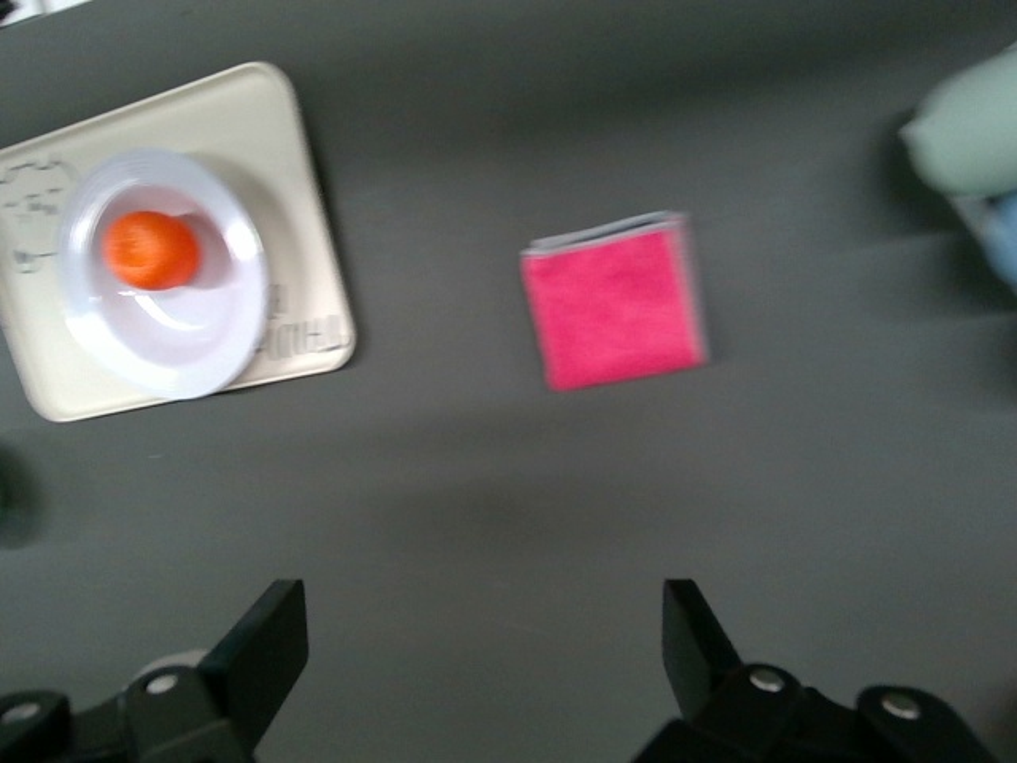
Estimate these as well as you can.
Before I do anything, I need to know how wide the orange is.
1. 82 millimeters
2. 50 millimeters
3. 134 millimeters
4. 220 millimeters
1. 82 millimeters
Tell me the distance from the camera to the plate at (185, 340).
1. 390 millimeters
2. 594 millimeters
2. 594 millimeters
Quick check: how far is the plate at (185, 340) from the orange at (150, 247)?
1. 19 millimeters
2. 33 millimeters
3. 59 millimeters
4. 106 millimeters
4. 106 millimeters
